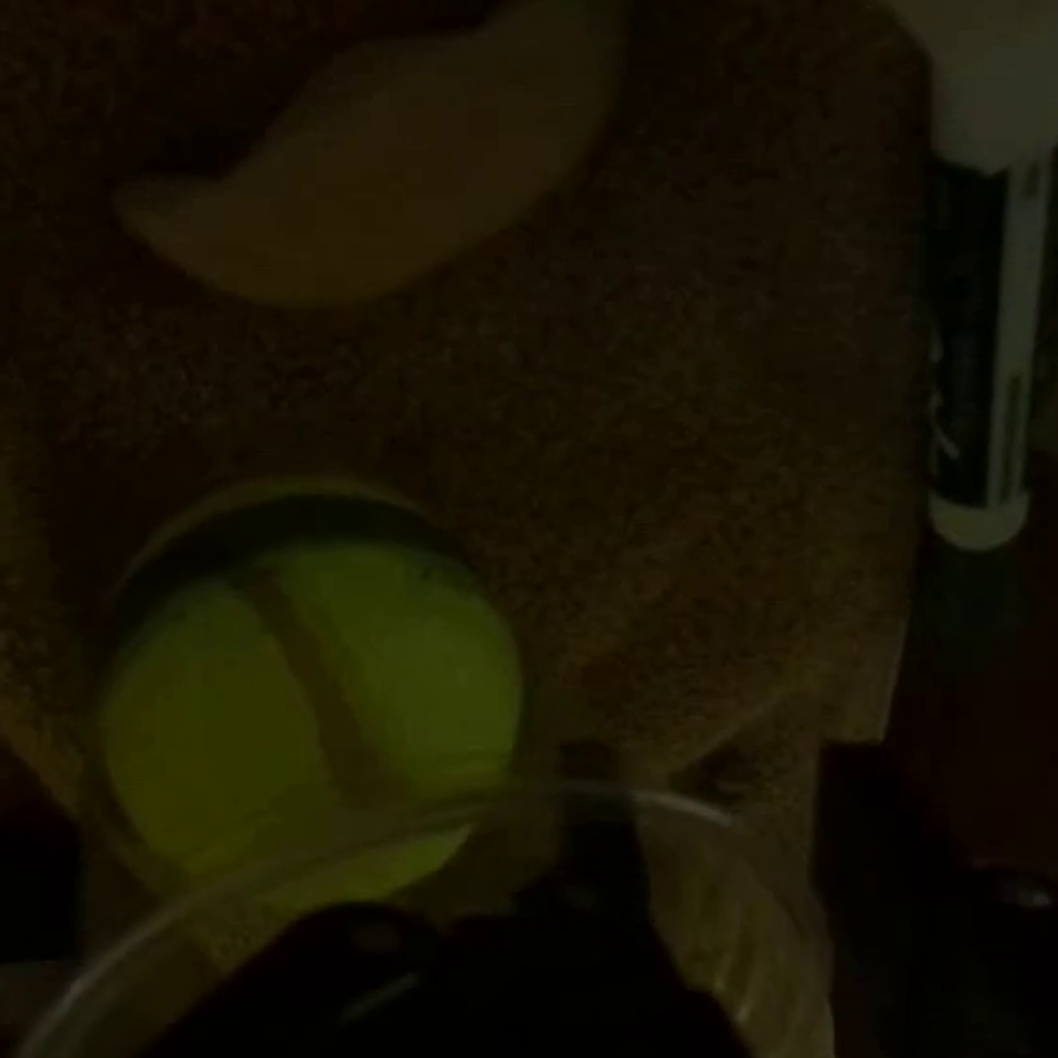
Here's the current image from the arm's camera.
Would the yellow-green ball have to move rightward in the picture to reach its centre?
yes
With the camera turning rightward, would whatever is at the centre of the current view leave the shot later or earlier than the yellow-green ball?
later
